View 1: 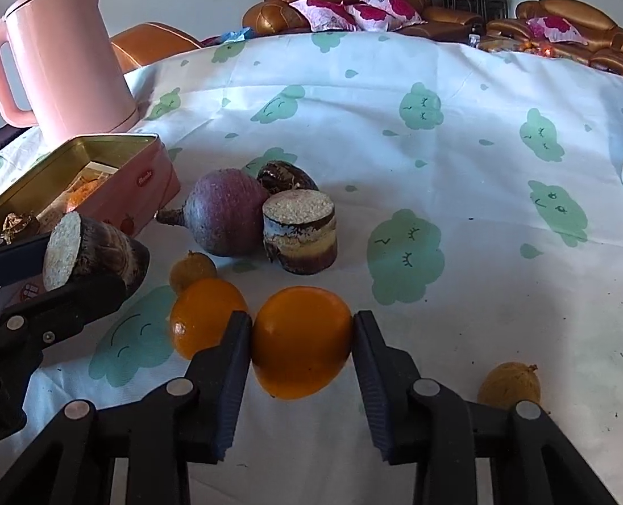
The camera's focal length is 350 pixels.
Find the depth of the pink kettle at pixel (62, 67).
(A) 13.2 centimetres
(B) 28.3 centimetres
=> B
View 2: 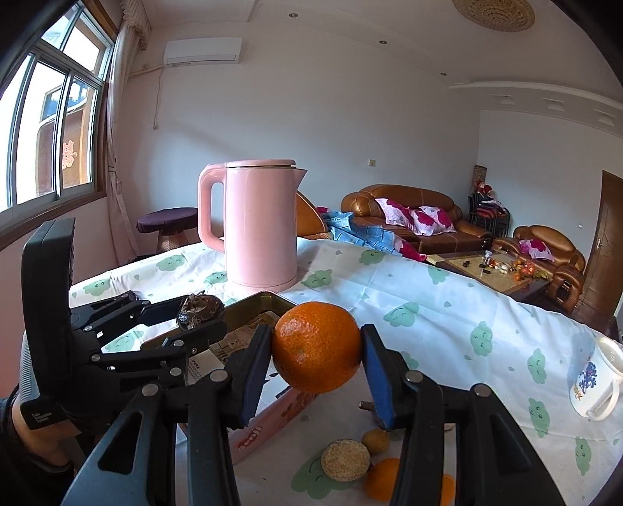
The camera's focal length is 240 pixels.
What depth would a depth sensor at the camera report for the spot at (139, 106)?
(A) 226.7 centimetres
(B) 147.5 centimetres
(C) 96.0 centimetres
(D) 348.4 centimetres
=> B
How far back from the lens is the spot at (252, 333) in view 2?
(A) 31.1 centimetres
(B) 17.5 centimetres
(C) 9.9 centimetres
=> A
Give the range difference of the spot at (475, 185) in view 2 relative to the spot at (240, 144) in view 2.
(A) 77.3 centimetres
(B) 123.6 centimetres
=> B
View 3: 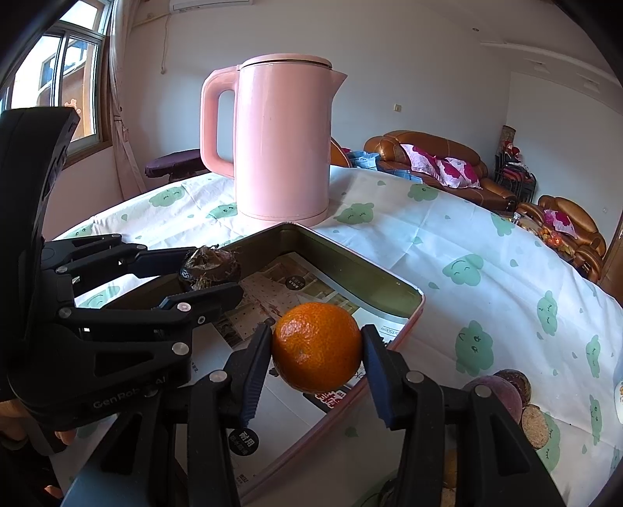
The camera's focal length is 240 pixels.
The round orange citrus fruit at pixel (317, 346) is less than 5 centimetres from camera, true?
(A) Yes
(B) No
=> B
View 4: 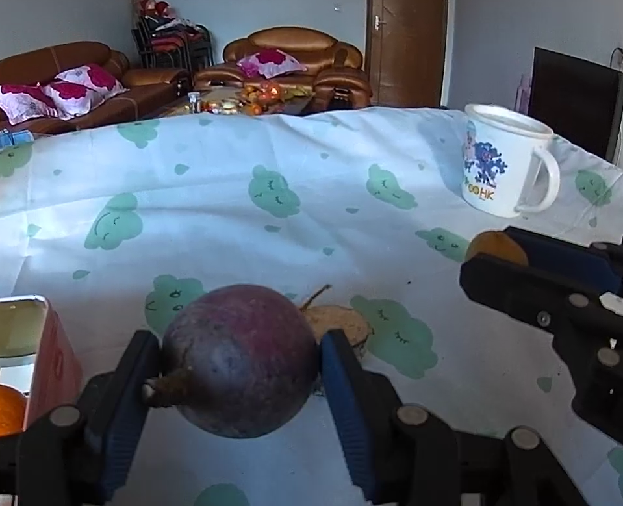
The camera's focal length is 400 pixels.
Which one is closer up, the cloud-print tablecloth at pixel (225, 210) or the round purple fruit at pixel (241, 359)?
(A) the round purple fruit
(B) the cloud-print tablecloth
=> A
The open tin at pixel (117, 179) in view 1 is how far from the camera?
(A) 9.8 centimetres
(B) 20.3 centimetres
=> B
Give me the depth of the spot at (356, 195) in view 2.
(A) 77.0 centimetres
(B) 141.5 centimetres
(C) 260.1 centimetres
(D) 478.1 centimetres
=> C
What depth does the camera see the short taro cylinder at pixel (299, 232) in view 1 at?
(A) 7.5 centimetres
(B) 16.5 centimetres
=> B
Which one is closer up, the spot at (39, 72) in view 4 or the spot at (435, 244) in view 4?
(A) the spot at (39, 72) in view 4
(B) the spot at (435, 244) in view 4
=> B
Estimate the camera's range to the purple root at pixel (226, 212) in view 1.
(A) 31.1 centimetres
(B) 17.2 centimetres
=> B
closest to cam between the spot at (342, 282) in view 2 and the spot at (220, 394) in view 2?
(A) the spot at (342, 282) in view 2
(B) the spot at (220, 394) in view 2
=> B
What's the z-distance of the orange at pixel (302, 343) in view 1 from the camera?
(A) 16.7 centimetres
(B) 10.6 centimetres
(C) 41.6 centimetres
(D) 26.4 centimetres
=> B
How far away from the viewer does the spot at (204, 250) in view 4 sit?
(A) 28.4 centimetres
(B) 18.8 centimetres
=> A
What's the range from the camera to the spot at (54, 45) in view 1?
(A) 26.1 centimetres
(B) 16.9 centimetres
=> A
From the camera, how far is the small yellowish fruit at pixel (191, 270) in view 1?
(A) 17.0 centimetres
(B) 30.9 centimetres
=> A
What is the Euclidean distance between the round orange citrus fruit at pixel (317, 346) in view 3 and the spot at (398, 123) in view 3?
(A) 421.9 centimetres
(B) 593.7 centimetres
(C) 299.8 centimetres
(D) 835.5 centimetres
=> C
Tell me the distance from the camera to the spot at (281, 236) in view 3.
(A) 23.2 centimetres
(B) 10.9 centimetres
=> A
